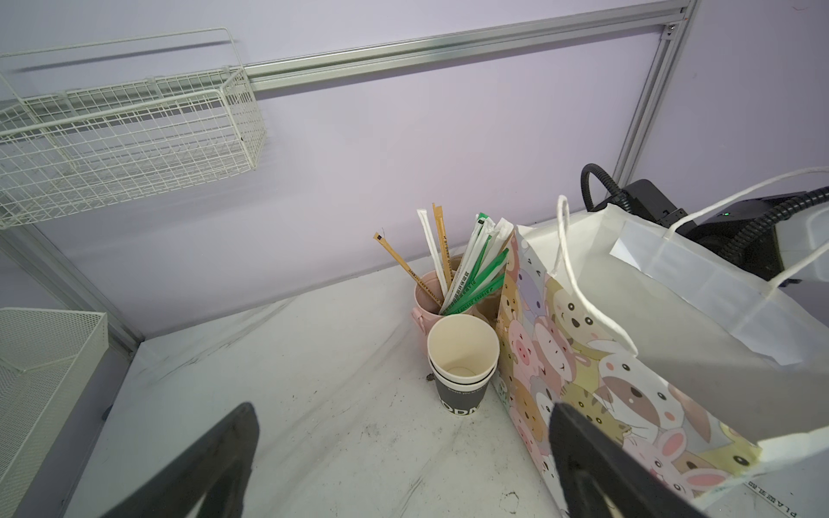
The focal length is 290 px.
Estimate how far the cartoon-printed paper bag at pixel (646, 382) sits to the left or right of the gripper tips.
15.1 cm right
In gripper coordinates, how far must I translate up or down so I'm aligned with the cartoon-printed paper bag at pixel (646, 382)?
6.0 cm down
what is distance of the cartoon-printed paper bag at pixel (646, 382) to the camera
18.2 cm
